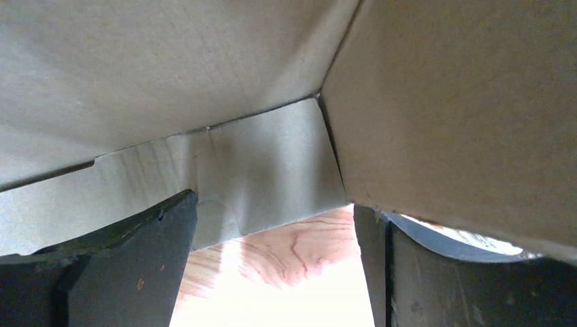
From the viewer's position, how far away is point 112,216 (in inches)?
5.80

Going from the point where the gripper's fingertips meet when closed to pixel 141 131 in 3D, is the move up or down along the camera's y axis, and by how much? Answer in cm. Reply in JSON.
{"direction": "up", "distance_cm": 3.1}

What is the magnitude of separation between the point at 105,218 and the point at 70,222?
0.060 ft

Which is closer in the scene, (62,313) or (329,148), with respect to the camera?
(62,313)

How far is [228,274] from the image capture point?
0.159 meters

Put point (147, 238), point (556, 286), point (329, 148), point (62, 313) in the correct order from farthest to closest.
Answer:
point (329, 148) → point (147, 238) → point (62, 313) → point (556, 286)

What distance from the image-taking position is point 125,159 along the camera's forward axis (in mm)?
145

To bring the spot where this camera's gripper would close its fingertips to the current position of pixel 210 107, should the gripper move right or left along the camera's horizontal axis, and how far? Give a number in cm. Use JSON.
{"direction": "left", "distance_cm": 2.6}

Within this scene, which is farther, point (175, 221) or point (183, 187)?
point (183, 187)

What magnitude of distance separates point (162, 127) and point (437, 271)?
118 mm

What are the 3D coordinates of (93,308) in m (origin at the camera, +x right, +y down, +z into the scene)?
(-0.047, 0.036, 0.071)

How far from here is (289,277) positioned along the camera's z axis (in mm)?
161

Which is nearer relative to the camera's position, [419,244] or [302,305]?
[419,244]

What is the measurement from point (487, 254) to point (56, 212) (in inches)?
7.17

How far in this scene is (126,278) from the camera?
8.5 cm

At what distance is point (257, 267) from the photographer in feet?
0.524

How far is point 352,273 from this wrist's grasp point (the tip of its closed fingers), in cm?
6.3

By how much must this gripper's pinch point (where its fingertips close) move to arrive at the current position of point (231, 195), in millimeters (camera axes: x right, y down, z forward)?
(-22, -1, 0)

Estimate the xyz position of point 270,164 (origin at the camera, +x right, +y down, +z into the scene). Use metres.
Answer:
(-0.008, 0.001, 0.148)

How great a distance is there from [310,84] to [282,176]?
4.8 centimetres

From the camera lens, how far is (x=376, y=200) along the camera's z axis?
11.1 centimetres

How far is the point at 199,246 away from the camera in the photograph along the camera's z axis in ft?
0.497

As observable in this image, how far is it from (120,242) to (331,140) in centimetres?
10.2

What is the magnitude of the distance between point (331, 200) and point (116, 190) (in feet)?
0.358

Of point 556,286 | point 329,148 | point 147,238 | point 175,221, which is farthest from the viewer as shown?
point 329,148

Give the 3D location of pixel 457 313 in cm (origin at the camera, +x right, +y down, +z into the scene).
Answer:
(3.6, 3.2, 6.0)

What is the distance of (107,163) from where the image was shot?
14.5 cm
